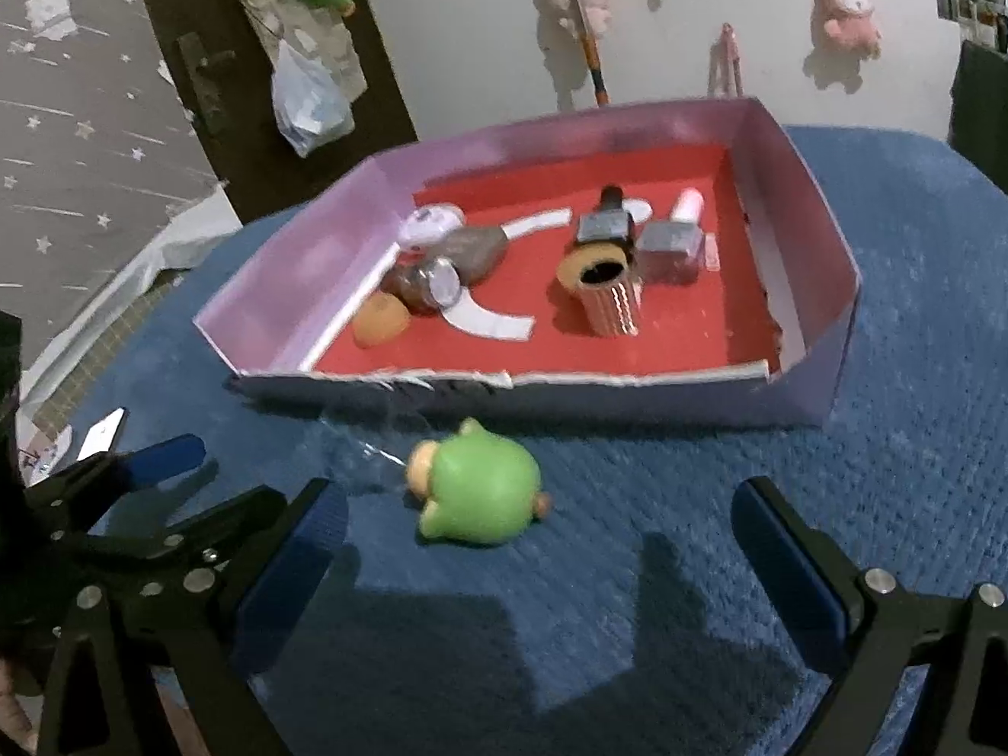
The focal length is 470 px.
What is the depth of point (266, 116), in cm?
89.0
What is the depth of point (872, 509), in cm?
12.6
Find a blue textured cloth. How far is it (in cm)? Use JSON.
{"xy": [606, 659], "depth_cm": 12.0}
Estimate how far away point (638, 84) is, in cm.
120.0
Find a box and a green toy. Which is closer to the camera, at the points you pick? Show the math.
Box: at (521, 164), depth ≈ 34.1 cm
Green toy: at (479, 484), depth ≈ 14.9 cm
Compare the depths: 14.9 < 34.1
Answer: green toy
